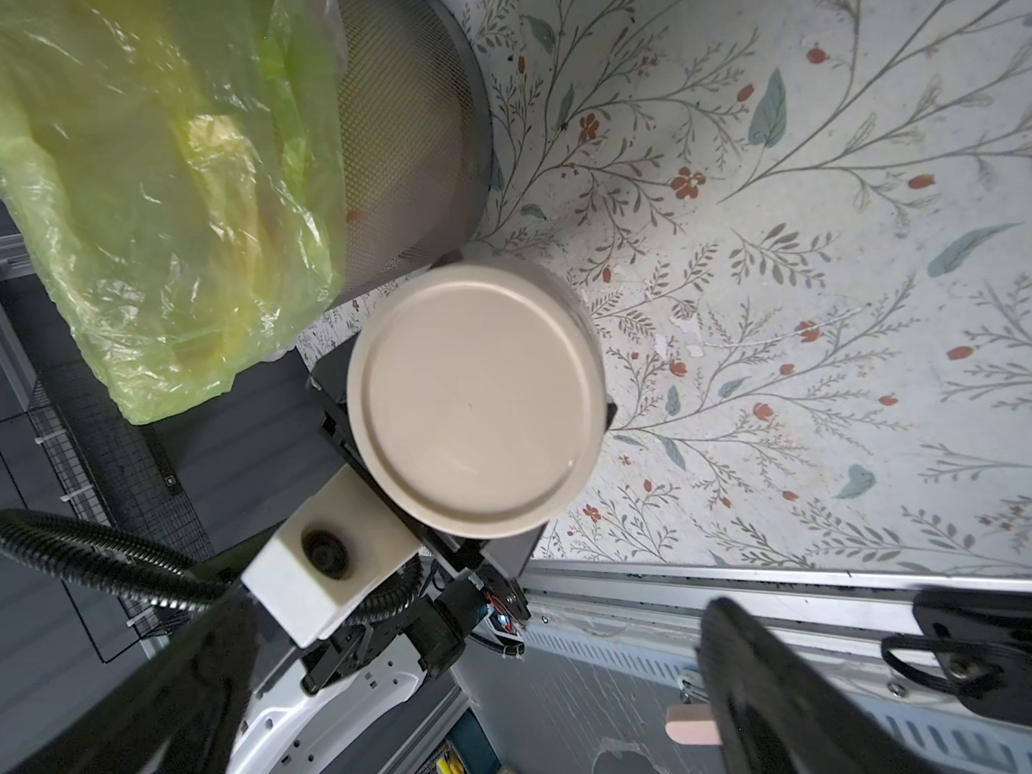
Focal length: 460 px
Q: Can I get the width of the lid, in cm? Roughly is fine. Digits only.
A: 8
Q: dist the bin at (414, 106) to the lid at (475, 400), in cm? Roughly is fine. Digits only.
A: 25
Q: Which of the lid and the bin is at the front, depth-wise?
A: lid
